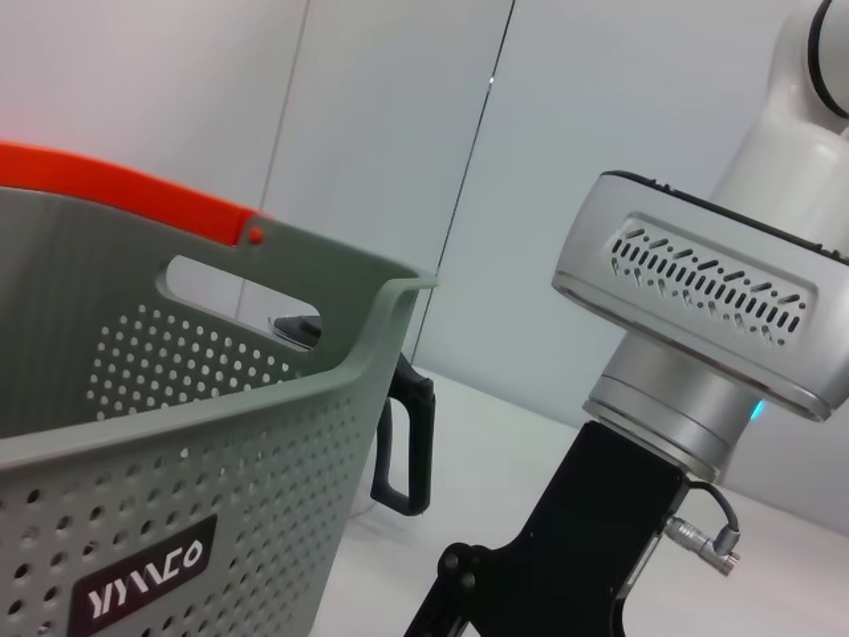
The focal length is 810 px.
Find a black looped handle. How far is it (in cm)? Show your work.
Pixel: (411, 388)
Edges: (398, 513), (413, 369)
Span in pixels = sqrt((413 - 398)^2 + (513 - 369)^2) = 145 px
Real span ≈ 9.7 cm
Distance = focal length * real span / span in pixels = 810 * 9.7 / 145 = 54.2 cm
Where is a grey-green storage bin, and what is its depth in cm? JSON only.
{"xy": [183, 451], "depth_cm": 23.7}
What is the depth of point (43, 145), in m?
0.459
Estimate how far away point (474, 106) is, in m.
0.932
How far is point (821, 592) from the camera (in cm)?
64.6
